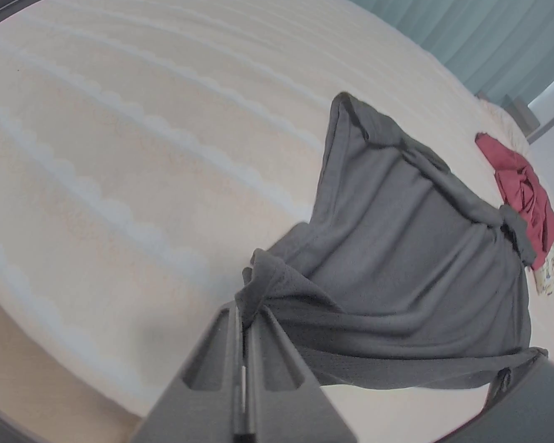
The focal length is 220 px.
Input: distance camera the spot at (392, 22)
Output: 37.5 inches
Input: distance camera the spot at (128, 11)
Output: 7.3 inches
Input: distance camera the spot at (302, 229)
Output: 6.1 inches
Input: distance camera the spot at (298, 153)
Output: 7.4 inches
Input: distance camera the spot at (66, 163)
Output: 4.2 inches
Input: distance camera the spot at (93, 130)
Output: 4.8 inches
